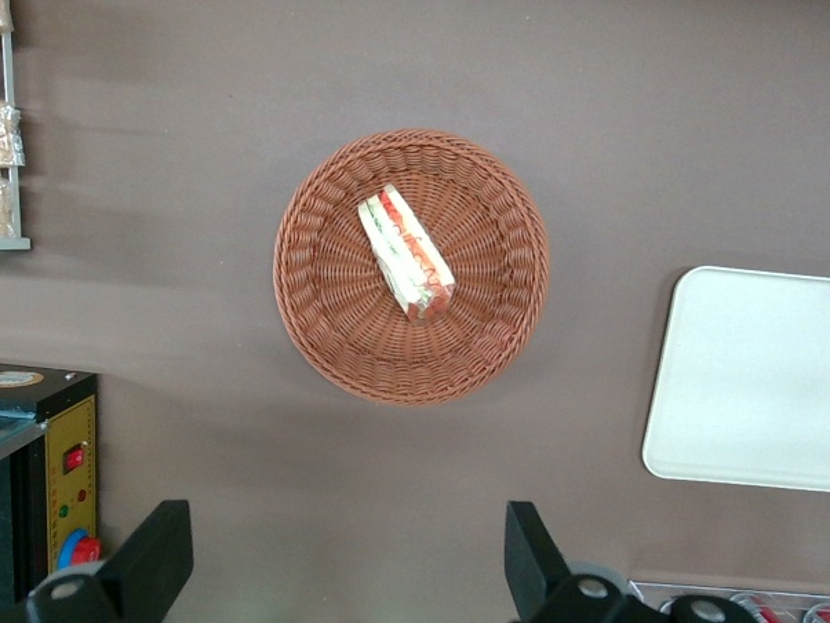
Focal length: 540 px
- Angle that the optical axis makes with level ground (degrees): 81
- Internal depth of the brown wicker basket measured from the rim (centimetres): 4.8
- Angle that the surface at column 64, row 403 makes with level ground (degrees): 88
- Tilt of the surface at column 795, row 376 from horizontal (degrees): 1
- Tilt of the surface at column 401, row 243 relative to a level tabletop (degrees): 42
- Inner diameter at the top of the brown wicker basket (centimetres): 27.4
